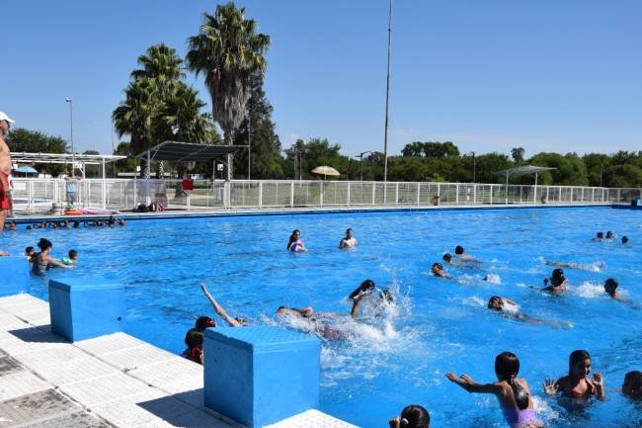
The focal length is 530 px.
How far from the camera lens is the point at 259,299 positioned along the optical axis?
10570 millimetres

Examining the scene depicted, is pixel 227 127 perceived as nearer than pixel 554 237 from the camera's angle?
No

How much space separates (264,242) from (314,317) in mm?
9573

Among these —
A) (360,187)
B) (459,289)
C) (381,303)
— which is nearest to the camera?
(381,303)

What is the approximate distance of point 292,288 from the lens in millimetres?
11633

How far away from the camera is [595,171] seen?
244 ft

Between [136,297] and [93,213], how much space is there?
11958 mm

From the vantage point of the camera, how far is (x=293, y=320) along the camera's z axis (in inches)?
321

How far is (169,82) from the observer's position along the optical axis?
34.1 m

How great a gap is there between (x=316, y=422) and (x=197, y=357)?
233 centimetres

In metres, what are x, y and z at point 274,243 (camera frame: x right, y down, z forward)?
(-1.54, 0.97, 17.48)

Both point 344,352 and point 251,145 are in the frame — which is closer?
point 344,352

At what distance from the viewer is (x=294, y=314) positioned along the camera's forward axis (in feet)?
26.9

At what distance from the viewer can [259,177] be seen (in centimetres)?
7312

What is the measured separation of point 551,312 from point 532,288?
1984mm

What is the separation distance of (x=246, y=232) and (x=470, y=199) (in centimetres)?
2042

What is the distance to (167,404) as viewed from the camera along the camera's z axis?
160 inches

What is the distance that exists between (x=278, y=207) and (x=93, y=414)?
23.6 metres

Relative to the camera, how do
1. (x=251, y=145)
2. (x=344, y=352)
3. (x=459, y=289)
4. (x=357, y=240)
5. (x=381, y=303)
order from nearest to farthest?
(x=344, y=352), (x=381, y=303), (x=459, y=289), (x=357, y=240), (x=251, y=145)

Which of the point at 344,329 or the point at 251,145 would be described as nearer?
the point at 344,329

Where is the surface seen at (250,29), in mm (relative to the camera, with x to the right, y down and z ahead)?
(-4178, -10926, 31500)

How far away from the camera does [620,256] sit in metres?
17.2

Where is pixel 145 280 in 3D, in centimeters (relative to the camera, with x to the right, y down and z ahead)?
(-391, 148, 1188)
